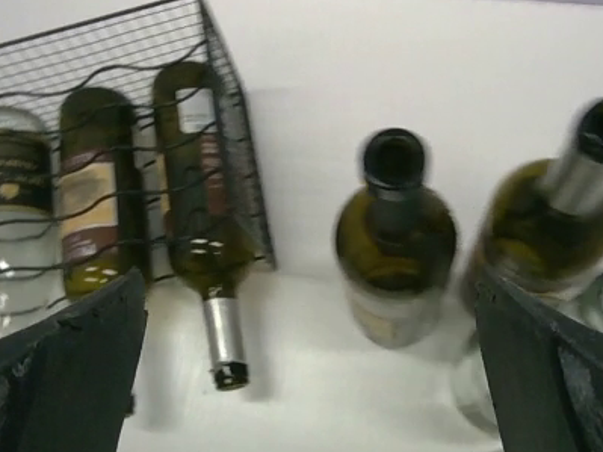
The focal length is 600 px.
**If you push the wine rack near 115,50 toward the centre of the photo, on which side of it are you, right or left?**
Left.

**Which side of the wine bottle near 210,247 do I nudge, left or right, so it ends up closer to the middle of the image?**
Left.

